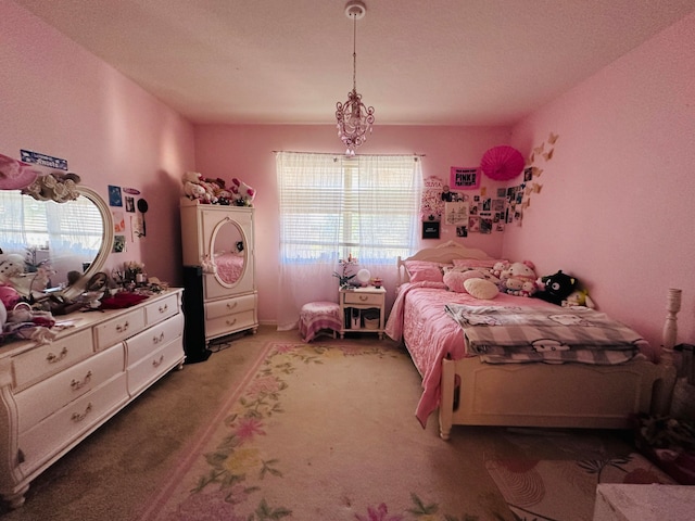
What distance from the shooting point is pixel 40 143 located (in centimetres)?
185

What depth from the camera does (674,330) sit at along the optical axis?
169 cm

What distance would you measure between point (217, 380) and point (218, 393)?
21 cm

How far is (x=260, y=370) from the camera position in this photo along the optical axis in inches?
107

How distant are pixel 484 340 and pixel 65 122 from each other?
3.06 meters

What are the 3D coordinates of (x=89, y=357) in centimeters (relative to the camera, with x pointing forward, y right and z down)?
(175, -152, 57)

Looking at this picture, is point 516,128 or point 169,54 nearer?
point 169,54

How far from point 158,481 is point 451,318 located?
193cm

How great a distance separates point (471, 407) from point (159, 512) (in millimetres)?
1711

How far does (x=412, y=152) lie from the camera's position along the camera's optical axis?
3635mm

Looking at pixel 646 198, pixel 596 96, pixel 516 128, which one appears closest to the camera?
pixel 646 198

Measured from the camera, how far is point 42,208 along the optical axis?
1.84 metres

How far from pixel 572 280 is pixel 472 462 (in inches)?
69.1

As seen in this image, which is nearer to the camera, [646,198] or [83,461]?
[83,461]

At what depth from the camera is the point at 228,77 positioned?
247 cm

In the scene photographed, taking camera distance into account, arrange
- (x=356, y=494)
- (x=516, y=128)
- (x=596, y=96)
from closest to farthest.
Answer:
(x=356, y=494) → (x=596, y=96) → (x=516, y=128)

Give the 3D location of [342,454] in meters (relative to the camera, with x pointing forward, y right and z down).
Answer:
(1.73, -0.03, 1.13)

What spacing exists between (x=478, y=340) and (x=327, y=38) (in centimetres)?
212

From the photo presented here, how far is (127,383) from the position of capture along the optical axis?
2.03 metres

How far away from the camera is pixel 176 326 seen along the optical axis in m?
2.59

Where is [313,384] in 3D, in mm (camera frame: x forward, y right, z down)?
(2488, -287, 1042)

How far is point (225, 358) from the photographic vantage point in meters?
2.94

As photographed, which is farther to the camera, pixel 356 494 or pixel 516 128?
pixel 516 128
